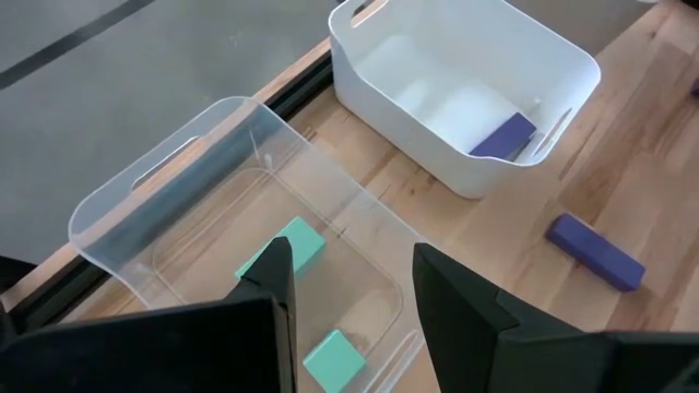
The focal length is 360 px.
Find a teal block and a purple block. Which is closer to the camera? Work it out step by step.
Teal block: at (335, 361), depth ≈ 22.3 cm
Purple block: at (583, 245), depth ≈ 29.3 cm
Comparison: 22.3 < 29.3
Closer: teal block
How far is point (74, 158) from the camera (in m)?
1.17
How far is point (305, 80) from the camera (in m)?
0.33
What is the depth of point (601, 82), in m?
0.39
